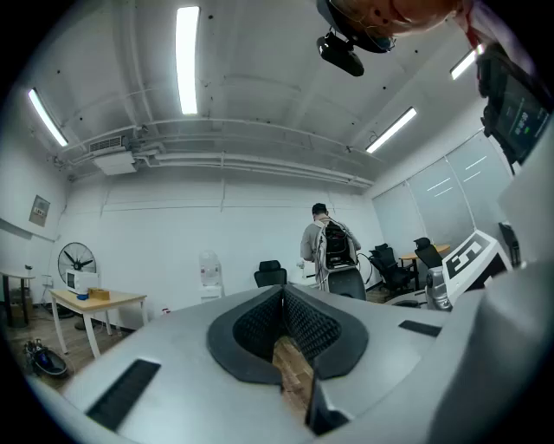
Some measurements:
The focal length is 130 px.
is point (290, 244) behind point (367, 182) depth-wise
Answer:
No.
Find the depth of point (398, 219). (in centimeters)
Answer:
Approximately 243 centimeters.
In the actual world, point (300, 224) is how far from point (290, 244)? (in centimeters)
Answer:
Approximately 48 centimeters.
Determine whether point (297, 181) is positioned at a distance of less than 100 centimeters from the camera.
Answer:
No.
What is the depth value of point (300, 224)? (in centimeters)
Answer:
Approximately 253 centimeters.
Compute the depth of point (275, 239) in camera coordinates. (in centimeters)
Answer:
Approximately 226 centimeters.
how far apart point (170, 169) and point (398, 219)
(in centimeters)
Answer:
Approximately 506 centimeters.
